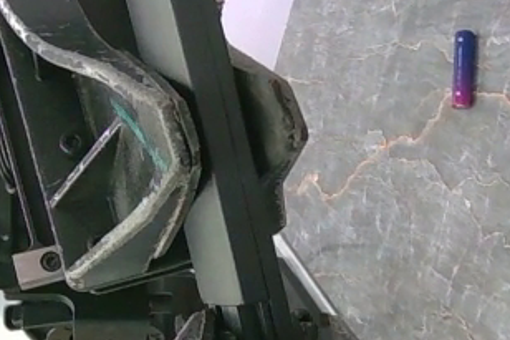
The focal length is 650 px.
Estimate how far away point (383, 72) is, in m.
0.444
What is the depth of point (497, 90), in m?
0.339
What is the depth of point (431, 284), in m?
0.373
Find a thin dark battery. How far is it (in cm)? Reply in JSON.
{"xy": [464, 88], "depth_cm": 35.6}
